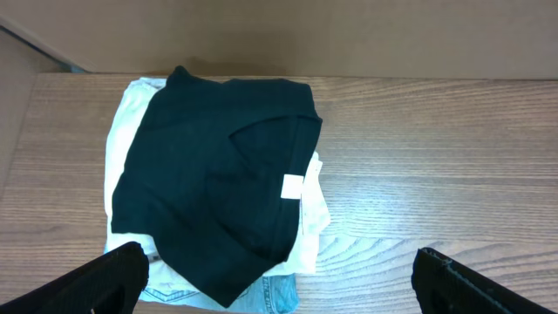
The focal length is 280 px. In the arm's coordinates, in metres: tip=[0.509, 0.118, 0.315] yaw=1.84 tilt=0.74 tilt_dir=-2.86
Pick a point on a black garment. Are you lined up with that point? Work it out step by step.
Black garment: at (227, 134)
Going straight down, the gripper lands at: (281, 245)
Error right in the picture ≈ -0.061 m
Error up in the picture ≈ 0.121 m
Picture right, in the arm's axes = (cos(yaw), sin(yaw)) = (cos(1.84), sin(1.84)) = (-0.266, 0.964)
Picture up, in the arm's axes = (-sin(yaw), cos(yaw)) = (-0.964, -0.266)
Move = error right × picture right + error up × picture up = -0.061 × (-0.266, 0.964) + 0.121 × (-0.964, -0.266) = (-0.100, -0.091) m
Target = tip + move = (0.509, 0.118) + (-0.100, -0.091) = (0.409, 0.027) m
Distance to move = √((-0.100)² + (-0.091)²) = 0.135 m
Lined up (within 0.02 m)? 0.135 ≥ 0.02, so no
